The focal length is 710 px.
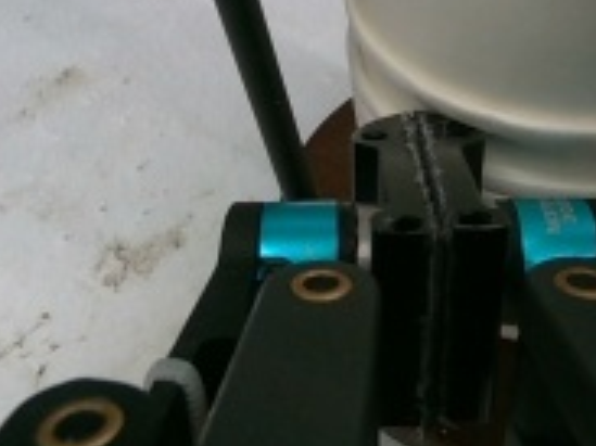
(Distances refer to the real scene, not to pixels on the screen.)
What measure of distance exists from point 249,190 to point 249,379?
12.5 centimetres

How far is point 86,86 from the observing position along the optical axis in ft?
0.697

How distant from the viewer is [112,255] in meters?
0.171

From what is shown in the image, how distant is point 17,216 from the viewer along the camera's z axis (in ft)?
0.605

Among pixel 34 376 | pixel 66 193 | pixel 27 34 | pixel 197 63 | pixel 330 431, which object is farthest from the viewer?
pixel 27 34

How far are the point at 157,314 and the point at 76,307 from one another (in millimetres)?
20

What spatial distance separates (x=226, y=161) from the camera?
0.184 m

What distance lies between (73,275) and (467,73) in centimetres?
11.5

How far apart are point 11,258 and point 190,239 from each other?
4.4cm

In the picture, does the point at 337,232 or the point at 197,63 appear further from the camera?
the point at 197,63

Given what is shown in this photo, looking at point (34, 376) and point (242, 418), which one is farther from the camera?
point (34, 376)

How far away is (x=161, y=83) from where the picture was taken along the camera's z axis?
20.7 cm

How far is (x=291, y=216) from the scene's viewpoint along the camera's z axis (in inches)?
3.01

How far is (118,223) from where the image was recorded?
177 mm

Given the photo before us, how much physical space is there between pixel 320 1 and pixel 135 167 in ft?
0.262

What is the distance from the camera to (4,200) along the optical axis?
18.9 centimetres

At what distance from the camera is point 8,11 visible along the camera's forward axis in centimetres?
24.5

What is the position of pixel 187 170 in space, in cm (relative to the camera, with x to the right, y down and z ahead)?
(-2.8, -1.3, 18.4)

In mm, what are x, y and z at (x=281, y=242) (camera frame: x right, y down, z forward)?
(-2, 2, 75)

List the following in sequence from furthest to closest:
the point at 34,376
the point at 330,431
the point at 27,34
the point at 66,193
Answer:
the point at 27,34 > the point at 66,193 > the point at 34,376 > the point at 330,431

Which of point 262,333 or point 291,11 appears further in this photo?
point 291,11

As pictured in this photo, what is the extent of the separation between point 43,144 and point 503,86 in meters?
0.149

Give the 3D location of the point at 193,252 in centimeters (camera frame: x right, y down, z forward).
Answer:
(-2.4, 0.7, 16.7)
